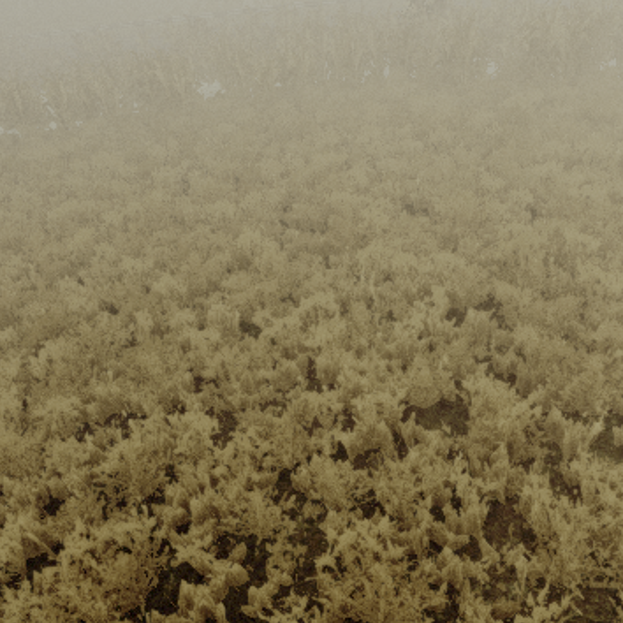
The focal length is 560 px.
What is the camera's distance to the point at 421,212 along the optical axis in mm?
10212

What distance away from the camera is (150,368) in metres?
6.35

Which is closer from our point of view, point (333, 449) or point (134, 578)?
point (134, 578)

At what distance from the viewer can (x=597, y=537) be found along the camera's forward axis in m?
4.60

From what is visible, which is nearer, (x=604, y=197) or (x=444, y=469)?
(x=444, y=469)

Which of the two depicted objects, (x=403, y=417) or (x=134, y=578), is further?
(x=403, y=417)

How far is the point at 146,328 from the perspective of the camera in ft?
23.6

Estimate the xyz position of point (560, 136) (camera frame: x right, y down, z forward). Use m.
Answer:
(4.81, -3.39, 11.39)

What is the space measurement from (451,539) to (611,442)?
2.06 m

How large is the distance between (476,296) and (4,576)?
239 inches

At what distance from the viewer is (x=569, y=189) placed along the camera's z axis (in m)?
9.22

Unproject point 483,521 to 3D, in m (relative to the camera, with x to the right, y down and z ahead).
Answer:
(1.44, 1.79, 4.82)

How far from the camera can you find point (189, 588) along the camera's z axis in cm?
430

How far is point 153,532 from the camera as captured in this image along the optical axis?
4.80 m

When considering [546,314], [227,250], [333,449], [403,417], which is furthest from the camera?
[227,250]

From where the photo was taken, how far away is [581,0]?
792 inches

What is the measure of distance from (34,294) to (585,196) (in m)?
8.75

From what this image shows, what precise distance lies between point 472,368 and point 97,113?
16815mm

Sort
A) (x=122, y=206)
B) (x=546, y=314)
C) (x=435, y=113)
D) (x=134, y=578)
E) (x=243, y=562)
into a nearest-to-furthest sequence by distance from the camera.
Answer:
(x=134, y=578), (x=243, y=562), (x=546, y=314), (x=122, y=206), (x=435, y=113)

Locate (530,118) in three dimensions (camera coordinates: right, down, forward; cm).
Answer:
(474, -418, 1275)

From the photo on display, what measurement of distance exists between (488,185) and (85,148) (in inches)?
441

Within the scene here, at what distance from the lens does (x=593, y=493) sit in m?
4.68

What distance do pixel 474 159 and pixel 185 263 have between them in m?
6.12
